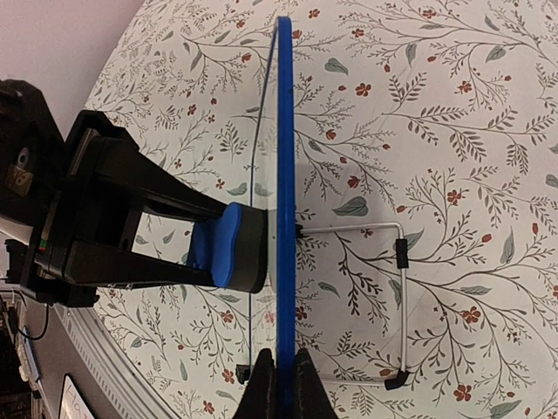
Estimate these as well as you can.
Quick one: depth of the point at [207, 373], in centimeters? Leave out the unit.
32
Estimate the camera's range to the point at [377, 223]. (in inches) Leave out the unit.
10
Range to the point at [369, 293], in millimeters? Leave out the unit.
255
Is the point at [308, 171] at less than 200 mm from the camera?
No
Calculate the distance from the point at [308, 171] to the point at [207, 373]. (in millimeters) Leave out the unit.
265
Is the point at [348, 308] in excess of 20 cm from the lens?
Yes
